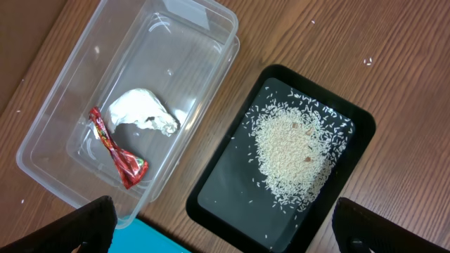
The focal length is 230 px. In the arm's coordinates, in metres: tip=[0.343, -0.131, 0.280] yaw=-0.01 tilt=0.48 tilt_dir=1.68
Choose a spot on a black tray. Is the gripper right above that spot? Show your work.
Black tray: pixel (228, 204)
Spot straight below the gripper: (234, 154)
Error right in the image ≈ -0.008 m
Error up in the image ≈ -0.083 m
Image right, in the arm's axes = (cos(yaw), sin(yaw)) = (cos(-0.01), sin(-0.01)) = (1.000, -0.010)
Image up, in the arm's axes = (-sin(yaw), cos(yaw)) = (0.010, 1.000)
Move = error right × image right + error up × image up = -0.008 × (1.000, -0.010) + (-0.083) × (0.010, 1.000) = (-0.009, -0.083) m
New position = tip + move = (0.343, -0.131) + (-0.009, -0.083) = (0.334, -0.214) m
Length of the move = √((-0.009)² + (-0.083)²) = 0.083 m
Lined up (within 0.02 m)? 0.083 ≥ 0.02, so no
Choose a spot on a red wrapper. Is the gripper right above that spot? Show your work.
Red wrapper: pixel (131, 165)
Spot straight below the gripper: (234, 154)
Error right in the image ≈ -0.167 m
Error up in the image ≈ -0.019 m
Image right, in the arm's axes = (cos(yaw), sin(yaw)) = (cos(-0.01), sin(-0.01)) = (1.000, -0.010)
Image up, in the arm's axes = (-sin(yaw), cos(yaw)) = (0.010, 1.000)
Move = error right × image right + error up × image up = -0.167 × (1.000, -0.010) + (-0.019) × (0.010, 1.000) = (-0.167, -0.017) m
New position = tip + move = (0.343, -0.131) + (-0.167, -0.017) = (0.176, -0.148) m
Length of the move = √((-0.167)² + (-0.017)²) = 0.168 m
Lined up (within 0.02 m)? 0.168 ≥ 0.02, so no
